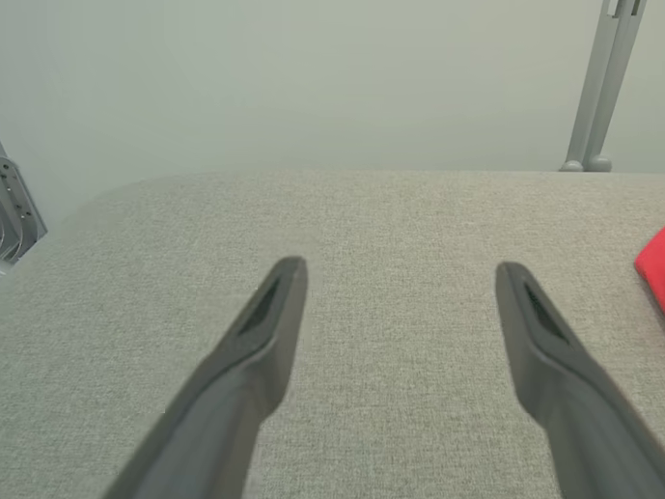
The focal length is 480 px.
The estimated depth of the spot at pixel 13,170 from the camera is 83 cm.
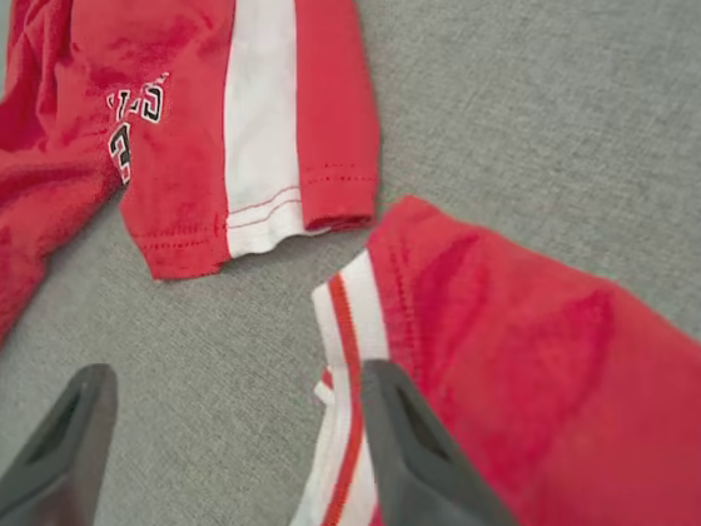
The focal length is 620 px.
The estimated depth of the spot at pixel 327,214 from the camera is 19 cm.
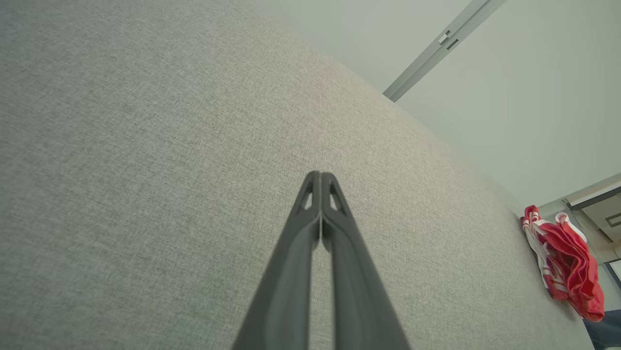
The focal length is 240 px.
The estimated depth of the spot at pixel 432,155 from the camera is 39 cm.
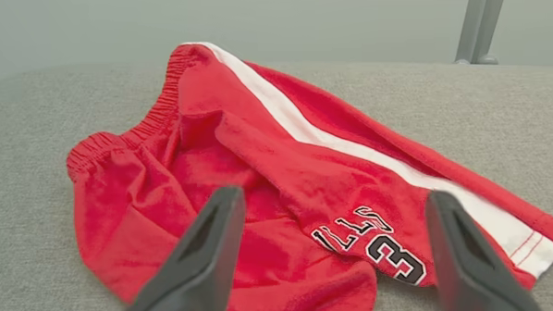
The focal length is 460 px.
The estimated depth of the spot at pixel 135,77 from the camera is 43 cm.
